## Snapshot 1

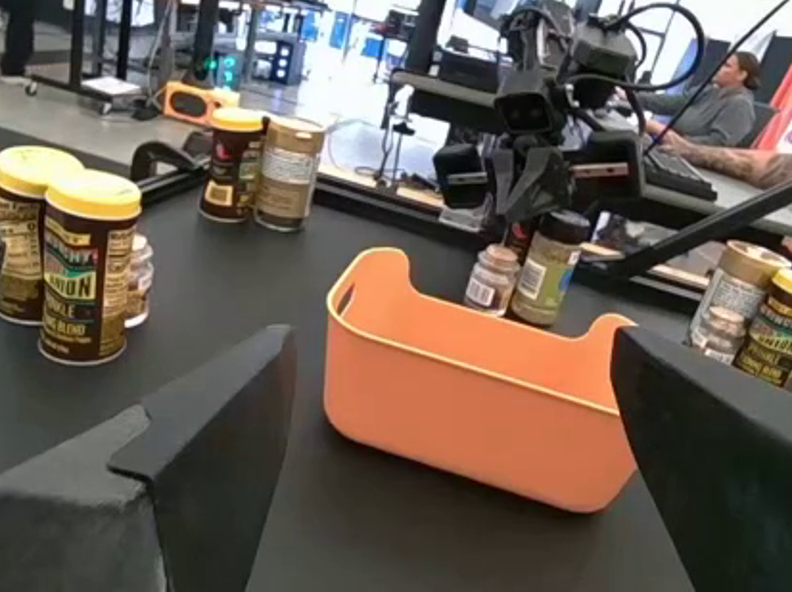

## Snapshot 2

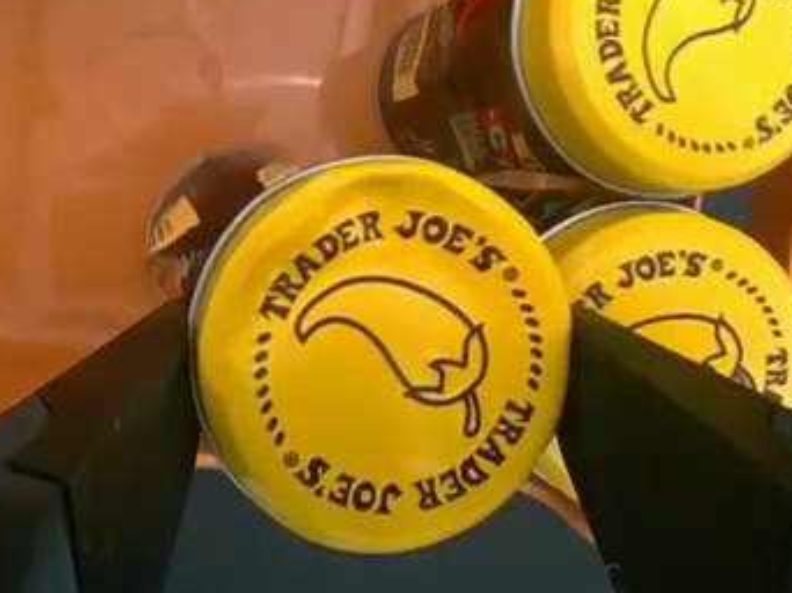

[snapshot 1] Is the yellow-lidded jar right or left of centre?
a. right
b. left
b
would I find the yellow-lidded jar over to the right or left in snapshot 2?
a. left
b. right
b
